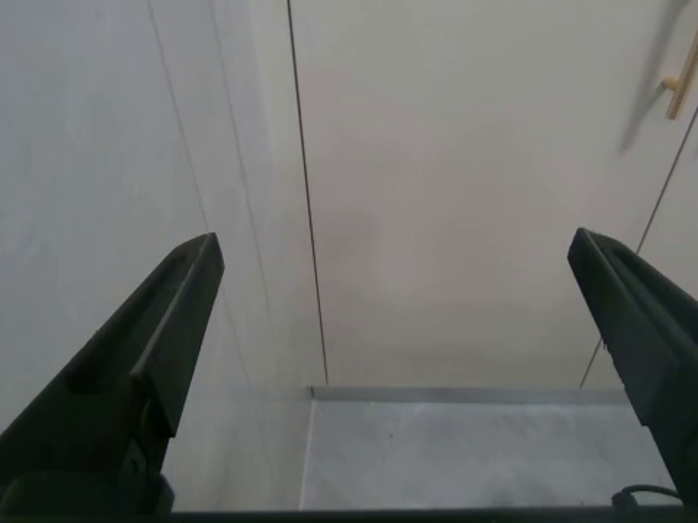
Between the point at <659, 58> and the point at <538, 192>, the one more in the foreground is the point at <659, 58>.
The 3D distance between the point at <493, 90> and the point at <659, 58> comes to 14 centimetres.
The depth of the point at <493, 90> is 42 centimetres.
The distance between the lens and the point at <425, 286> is 57 centimetres.
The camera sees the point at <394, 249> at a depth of 54 centimetres.
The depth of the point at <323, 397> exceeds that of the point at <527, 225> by 35 centimetres.
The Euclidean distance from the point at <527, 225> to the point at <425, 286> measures 14 centimetres.
